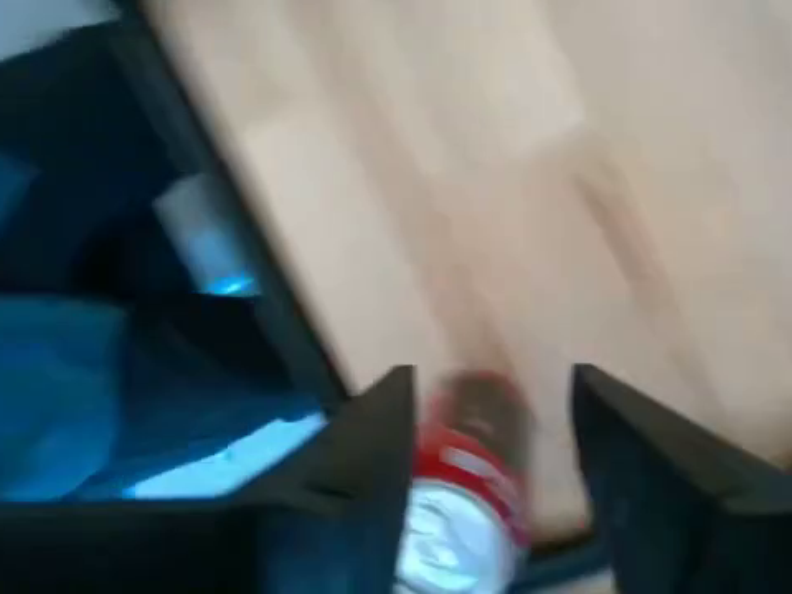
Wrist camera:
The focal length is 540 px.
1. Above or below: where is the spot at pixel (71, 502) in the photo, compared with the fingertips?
below
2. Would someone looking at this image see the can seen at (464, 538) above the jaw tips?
no
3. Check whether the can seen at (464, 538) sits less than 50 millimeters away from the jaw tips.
no
